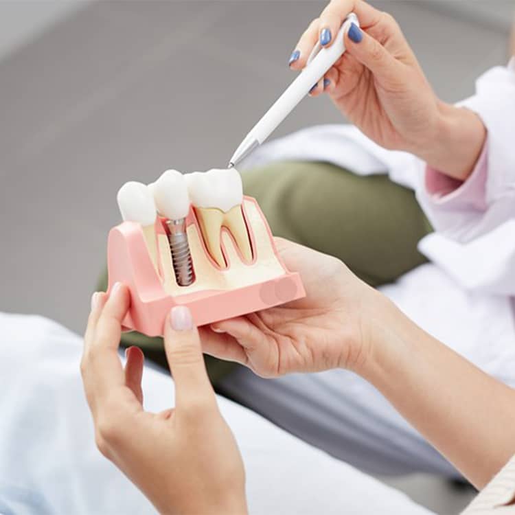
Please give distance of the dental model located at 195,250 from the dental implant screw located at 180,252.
1.8 centimeters.
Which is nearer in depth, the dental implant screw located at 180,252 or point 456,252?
The dental implant screw located at 180,252.
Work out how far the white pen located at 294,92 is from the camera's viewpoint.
74.2 centimeters.
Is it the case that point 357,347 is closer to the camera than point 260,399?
Yes.
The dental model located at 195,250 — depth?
71.7 centimeters.
